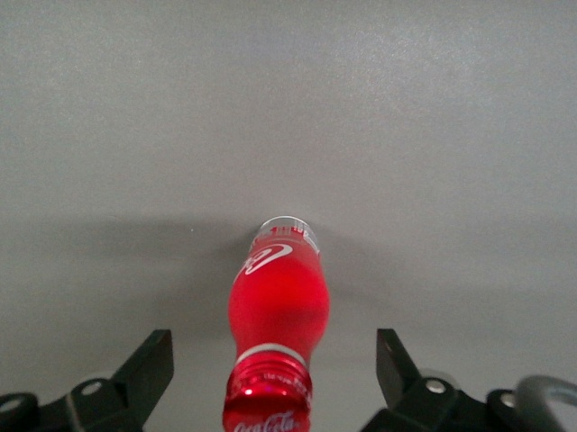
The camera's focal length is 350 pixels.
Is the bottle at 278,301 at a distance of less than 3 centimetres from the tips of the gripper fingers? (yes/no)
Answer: Yes
